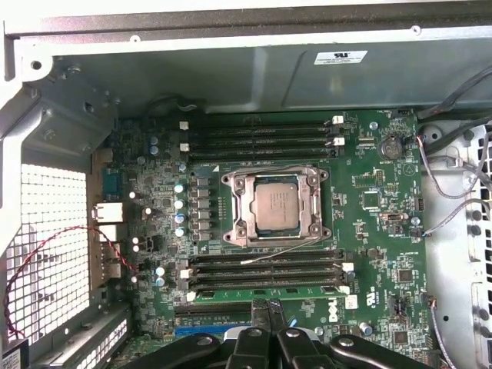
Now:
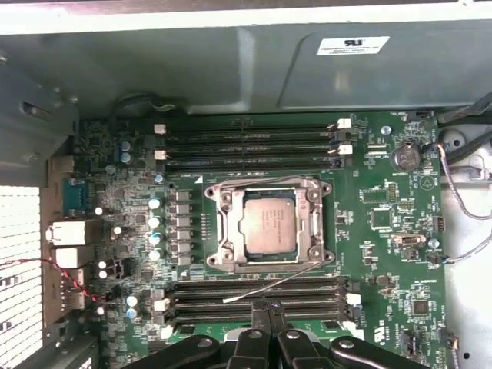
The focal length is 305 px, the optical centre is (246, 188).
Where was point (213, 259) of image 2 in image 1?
[228, 235]
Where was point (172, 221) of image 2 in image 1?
[193, 203]
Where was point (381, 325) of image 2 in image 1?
[372, 291]
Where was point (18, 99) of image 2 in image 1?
[82, 100]
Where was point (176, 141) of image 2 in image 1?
[196, 135]
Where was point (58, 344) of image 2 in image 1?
[99, 306]
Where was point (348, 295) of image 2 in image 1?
[343, 264]
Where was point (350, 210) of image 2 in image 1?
[344, 193]
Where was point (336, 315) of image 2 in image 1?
[333, 282]
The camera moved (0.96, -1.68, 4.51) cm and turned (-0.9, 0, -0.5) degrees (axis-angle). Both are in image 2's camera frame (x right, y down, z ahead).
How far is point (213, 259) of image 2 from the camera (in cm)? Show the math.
Match in image 1: (228, 235)
Lens distortion: small
Corrected for the turn = (228, 235) rotated by (0.9, 0, 0.5) degrees = (228, 230)
Shift in y = 230 - 259 = -29 px
Pixels from centre = 230 - 188 = 42 px
Depth = (focal length × move down - pixels from centre × move ahead) / shift = (305 × (-1.68) - 42 × 4.51) / (-29) = (-512.4 - 189.42) / (-29) = -701.82 / (-29) = 24.2 cm
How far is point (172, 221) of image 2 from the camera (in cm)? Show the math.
Match in image 1: (193, 203)
Lens distortion: small
Corrected for the turn = (193, 203) rotated by (0.9, 0, 0.5) degrees = (193, 198)
Shift in y = 198 - 221 = -23 px
Pixels from centre = 198 - 188 = 10 px
Depth = (focal length × move down - pixels from centre × move ahead) / shift = (305 × (-1.68) - 10 × 4.51) / (-23) = (-512.4 - 45.1) / (-23) = -557.5 / (-23) = 24.2 cm
